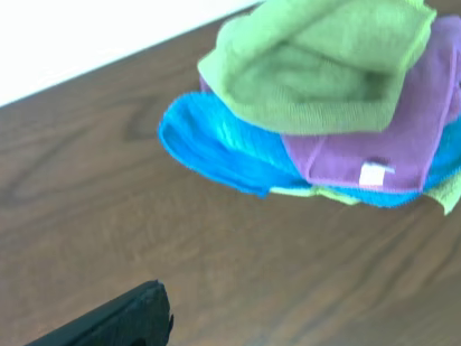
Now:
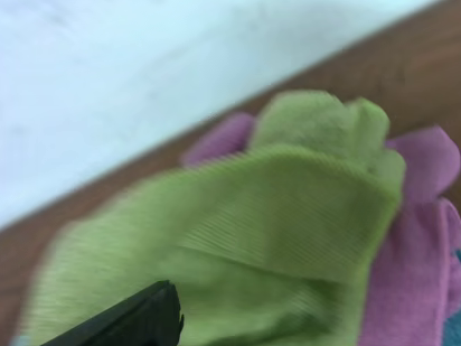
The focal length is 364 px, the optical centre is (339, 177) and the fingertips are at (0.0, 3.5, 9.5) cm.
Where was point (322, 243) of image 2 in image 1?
[385, 44]
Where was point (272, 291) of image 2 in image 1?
[347, 77]
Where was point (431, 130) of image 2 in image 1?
[451, 17]
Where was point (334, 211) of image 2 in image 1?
[394, 25]
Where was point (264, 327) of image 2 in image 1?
[341, 95]
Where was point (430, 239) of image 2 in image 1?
[444, 70]
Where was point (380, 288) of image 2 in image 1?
[408, 94]
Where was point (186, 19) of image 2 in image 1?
out of view
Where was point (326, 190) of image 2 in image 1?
[391, 11]
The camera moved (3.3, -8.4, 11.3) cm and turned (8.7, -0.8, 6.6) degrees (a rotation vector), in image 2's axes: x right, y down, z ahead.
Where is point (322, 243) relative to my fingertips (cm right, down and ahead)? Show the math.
In image 1: (385, 44)
Lens distortion: small
With the camera's turn undone = (385, 44) rotated by (-8.7, 0.8, -6.6) degrees = (376, 99)
Shift in y = 99 − 243 = -144 px
Pixels from centre = 99 − 177 = -78 px
Depth = (focal length × move down − pixels from centre × move ahead) ÷ shift = (364 × (-8.4) − (-78) × 11.3) ÷ (-144) = (-3057.6 − (-881.4)) ÷ (-144) = -2176.2 ÷ (-144) = 15.1 cm
Right of the camera = (x − centre x) × depth ÷ focal length = (322 − 339) × 15.1 ÷ 364 = -0.7 cm
Down from the camera = (y − centre y) × depth ÷ focal length = (243 − 177) × 15.1 ÷ 364 = 2.7 cm
Offset = (right, down, depth) − fingertips = (-0.7, 2.7, 15.1) − (0.0, 3.5, 9.5) = (-0.7, -0.8, 5.6) cm
Would the fingertips close on that exact spot? no
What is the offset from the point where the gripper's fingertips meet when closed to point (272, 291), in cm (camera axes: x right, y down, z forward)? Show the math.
In image 1: (347, 77)
Lens distortion: small
With the camera's turn undone = (347, 77) rotated by (-8.7, 0.8, -6.6) degrees = (344, 134)
Shift in y = 134 − 291 = -157 px
Pixels from centre = 134 − 177 = -43 px
Depth = (focal length × move down − pixels from centre × move ahead) ÷ shift = (364 × (-8.4) − (-43) × 11.3) ÷ (-157) = (-3057.6 − (-485.9)) ÷ (-157) = -2571.7 ÷ (-157) = 16.4 cm
Right of the camera = (x − centre x) × depth ÷ focal length = (272 − 339) × 16.4 ÷ 364 = -3.0 cm
Down from the camera = (y − centre y) × depth ÷ focal length = (291 − 177) × 16.4 ÷ 364 = 5.1 cm
Offset = (right, down, depth) − fingertips = (-3.0, 5.1, 16.4) − (0.0, 3.5, 9.5) = (-3.0, 1.6, 6.9) cm
Would the fingertips close on that exact spot? no
